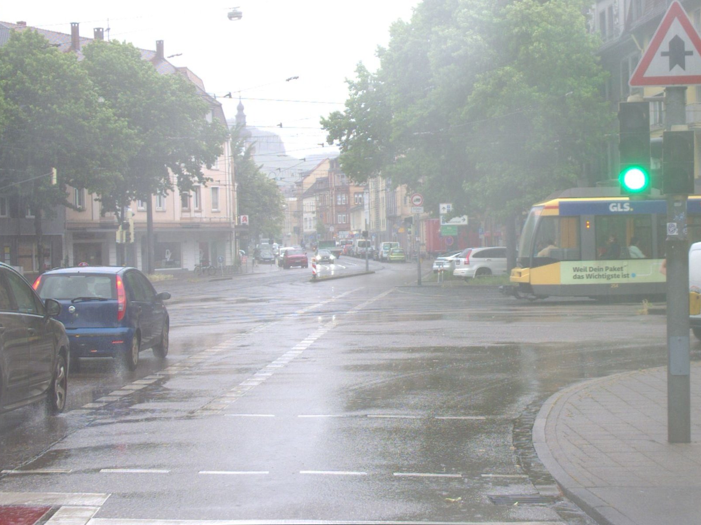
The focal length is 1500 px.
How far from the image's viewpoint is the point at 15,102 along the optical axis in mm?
79056

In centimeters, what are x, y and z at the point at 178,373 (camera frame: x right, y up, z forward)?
(-229, -147, 1998)

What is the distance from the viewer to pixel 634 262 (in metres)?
42.1

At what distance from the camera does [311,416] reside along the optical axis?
15.2 m

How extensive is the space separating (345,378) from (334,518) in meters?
10.6

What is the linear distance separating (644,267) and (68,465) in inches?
1279

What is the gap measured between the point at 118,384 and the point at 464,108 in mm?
49802

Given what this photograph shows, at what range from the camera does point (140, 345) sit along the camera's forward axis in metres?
20.6

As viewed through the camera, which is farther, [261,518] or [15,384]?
[15,384]

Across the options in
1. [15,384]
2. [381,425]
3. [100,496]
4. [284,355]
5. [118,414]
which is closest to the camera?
[100,496]

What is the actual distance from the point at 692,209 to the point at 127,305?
83.1 feet

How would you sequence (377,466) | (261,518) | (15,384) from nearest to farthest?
(261,518) → (377,466) → (15,384)

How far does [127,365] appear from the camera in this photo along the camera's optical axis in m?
20.4

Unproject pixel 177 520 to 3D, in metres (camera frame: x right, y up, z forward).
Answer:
(-1.05, -1.55, 9.10)

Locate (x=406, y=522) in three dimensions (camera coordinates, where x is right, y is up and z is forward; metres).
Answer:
(0.34, -1.57, 9.15)

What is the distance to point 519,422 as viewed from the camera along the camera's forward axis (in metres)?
15.1

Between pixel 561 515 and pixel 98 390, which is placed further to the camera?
pixel 98 390

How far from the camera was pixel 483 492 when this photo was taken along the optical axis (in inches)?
412

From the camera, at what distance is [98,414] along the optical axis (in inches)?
801

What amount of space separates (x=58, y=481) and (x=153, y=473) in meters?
0.76

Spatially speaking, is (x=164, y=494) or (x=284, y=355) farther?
(x=284, y=355)

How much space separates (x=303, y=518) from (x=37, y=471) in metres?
2.89

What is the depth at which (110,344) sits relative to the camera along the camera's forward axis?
66.6 feet
